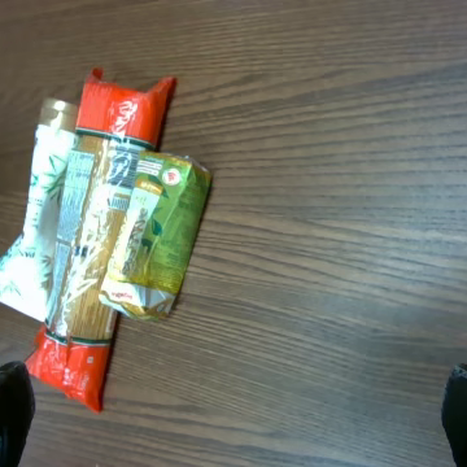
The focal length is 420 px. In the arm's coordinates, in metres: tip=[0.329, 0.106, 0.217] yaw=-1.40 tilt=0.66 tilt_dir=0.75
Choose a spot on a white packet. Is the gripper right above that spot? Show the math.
White packet: at (17, 283)
Spot straight below the gripper: (362, 313)
Offset right in the picture: about -0.321 m
Offset up in the picture: about 0.019 m
Picture right, in the arm's axes = (cos(yaw), sin(yaw)) = (cos(-1.40), sin(-1.40)) = (0.170, -0.985)
Picture up, in the arm's axes = (-sin(yaw), cos(yaw)) = (0.985, 0.170)
Move = offset right * picture right + offset up * picture up = -0.321 * (0.170, -0.985) + 0.019 * (0.985, 0.170) = (-0.036, 0.319) m
Target = tip + move = (0.329, 0.106) + (-0.036, 0.319) = (0.293, 0.425) m
Length of the move = sqrt((-0.036)^2 + 0.319^2) = 0.321 m
Lined up (within 0.02 m)? 0.321 >= 0.02, so no
